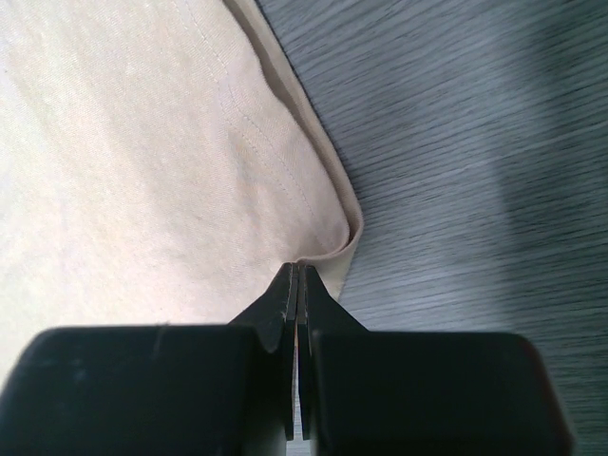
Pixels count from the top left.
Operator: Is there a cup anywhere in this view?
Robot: No, there isn't a cup in view.
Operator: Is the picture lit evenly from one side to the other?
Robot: No, the left side is much brighter, nearly washed out, while the right side is dimmer.
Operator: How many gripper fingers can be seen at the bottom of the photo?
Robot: Two dark gripper fingers can be seen.
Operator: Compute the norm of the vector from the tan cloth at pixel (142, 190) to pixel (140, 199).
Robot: Roughly 0.2 inches
